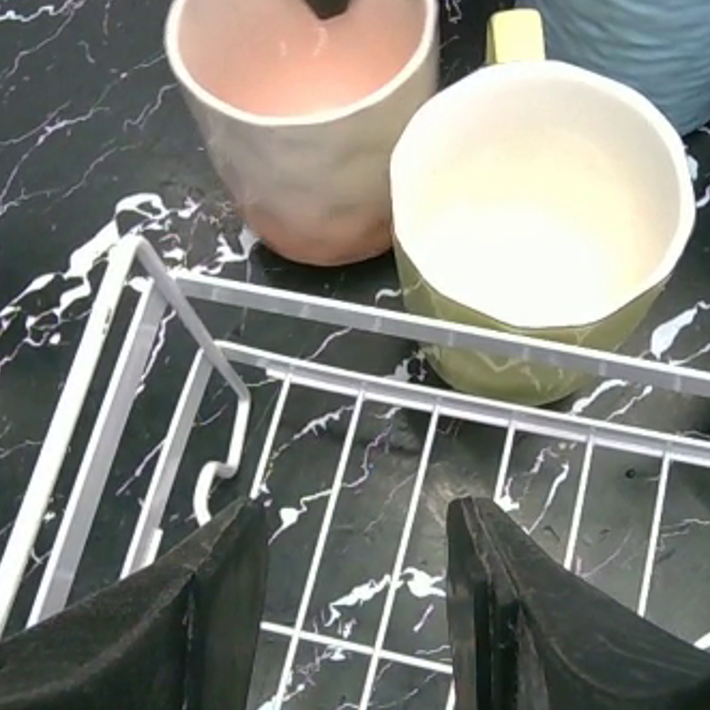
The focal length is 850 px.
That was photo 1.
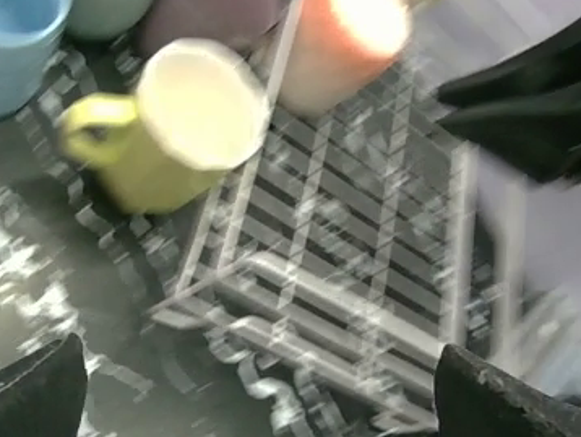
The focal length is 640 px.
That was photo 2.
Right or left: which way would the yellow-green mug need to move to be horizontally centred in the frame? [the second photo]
Right
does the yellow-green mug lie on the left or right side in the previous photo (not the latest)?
Right
